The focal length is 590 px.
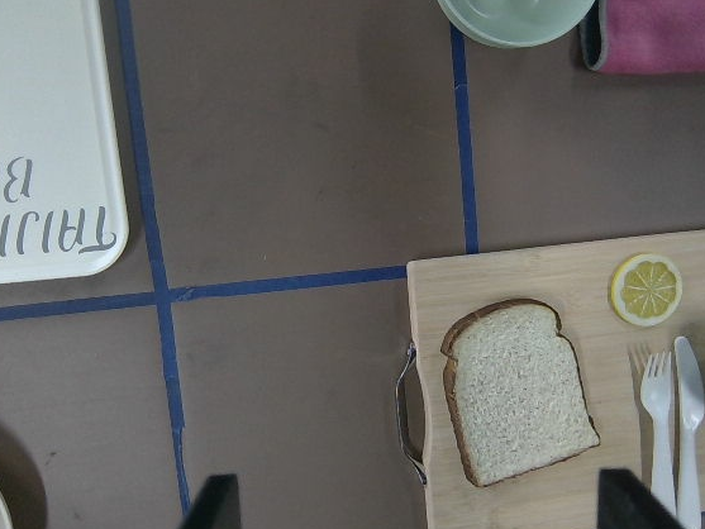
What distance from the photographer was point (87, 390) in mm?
441

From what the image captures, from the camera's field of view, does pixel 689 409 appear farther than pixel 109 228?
Yes

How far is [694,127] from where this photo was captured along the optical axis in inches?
18.19

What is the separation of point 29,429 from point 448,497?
0.322 metres

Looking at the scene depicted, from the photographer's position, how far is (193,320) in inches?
17.42

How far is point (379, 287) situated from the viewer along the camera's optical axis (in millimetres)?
453

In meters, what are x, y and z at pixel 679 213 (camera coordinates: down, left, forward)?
(-0.042, -0.264, 0.469)

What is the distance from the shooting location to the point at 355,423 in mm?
463

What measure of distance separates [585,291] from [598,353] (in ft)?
0.170

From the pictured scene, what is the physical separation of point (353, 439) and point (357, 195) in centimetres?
19.2

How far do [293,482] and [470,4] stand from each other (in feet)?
1.260

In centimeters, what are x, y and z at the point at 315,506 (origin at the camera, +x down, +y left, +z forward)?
(19.3, 2.9, 46.7)

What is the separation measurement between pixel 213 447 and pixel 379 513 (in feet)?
0.470

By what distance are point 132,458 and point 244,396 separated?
0.316 feet

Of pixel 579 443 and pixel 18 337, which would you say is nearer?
pixel 18 337

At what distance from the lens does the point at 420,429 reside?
466 mm

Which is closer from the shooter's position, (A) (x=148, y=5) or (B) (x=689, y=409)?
(A) (x=148, y=5)

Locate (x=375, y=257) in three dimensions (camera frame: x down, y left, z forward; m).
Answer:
(-0.005, -0.017, 0.450)

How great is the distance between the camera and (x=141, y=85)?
1.381 feet

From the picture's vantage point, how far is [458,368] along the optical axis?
448mm

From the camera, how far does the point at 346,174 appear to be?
44.1 cm
